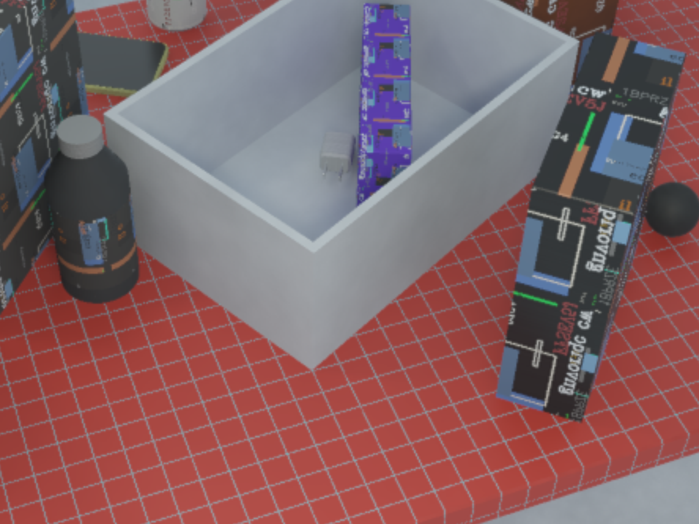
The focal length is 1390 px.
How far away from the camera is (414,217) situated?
3.238ft

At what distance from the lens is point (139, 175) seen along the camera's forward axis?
99.6 centimetres

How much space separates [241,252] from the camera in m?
0.958

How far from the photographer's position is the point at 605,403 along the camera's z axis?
0.971m

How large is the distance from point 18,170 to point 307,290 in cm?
22.7

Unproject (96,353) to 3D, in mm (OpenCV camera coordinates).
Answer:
(-179, 65, 987)

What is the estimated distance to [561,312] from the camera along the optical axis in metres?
0.889

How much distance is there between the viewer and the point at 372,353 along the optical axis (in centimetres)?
99.5

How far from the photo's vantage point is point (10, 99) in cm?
93.7

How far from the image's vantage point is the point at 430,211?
1002 mm

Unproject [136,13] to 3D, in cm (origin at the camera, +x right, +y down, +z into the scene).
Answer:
(-19.3, -22.5, 125.8)

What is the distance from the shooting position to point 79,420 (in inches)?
37.27

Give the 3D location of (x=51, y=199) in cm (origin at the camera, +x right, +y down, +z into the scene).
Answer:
(-20.5, -4.3, 95.5)
